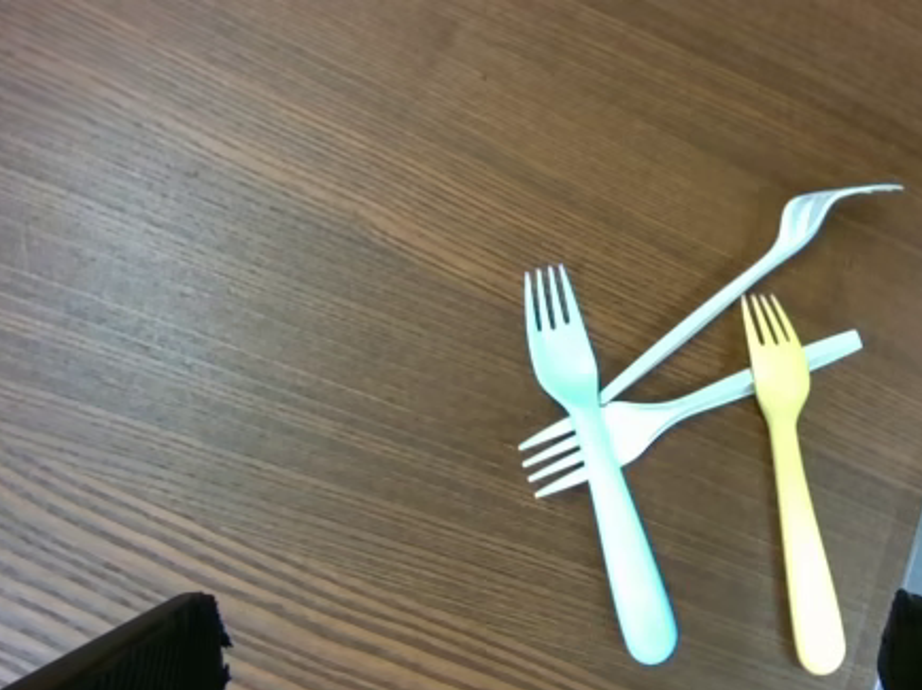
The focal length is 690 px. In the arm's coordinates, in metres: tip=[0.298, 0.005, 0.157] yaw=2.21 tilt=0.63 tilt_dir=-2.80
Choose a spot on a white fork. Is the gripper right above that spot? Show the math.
White fork: at (557, 336)
Where the gripper would land: (458, 533)
Gap right in the picture ≈ 0.037 m
Gap up in the picture ≈ 0.076 m
Picture right, in the arm's axes = (cos(yaw), sin(yaw)) = (cos(2.21), sin(2.21)) = (-0.597, 0.803)
Picture up, in the arm's axes = (-sin(yaw), cos(yaw)) = (-0.803, -0.597)
Move = gap right · picture right + gap up · picture up = 0.037 · (-0.597, 0.803) + 0.076 · (-0.803, -0.597) = (-0.083, -0.016) m
Goal = tip + move = (0.298, 0.005) + (-0.083, -0.016) = (0.215, -0.011) m
Length of the move = √((-0.083)² + (-0.016)²) = 0.085 m
Lined up (within 0.02 m)? 0.085 ≥ 0.02, so no
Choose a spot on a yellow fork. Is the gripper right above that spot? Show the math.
Yellow fork: at (774, 342)
Where the gripper would land: (458, 533)
Gap right in the picture ≈ 0.130 m
Gap up in the picture ≈ 0.079 m
Picture right, in the arm's axes = (cos(yaw), sin(yaw)) = (cos(2.21), sin(2.21)) = (-0.597, 0.803)
Picture up, in the arm's axes = (-sin(yaw), cos(yaw)) = (-0.803, -0.597)
Move = gap right · picture right + gap up · picture up = 0.130 · (-0.597, 0.803) + 0.079 · (-0.803, -0.597) = (-0.141, 0.057) m
Goal = tip + move = (0.298, 0.005) + (-0.141, 0.057) = (0.157, 0.062) m
Length of the move = √((-0.141)² + 0.057²) = 0.152 m
Lined up (within 0.02 m)? 0.152 ≥ 0.02, so no
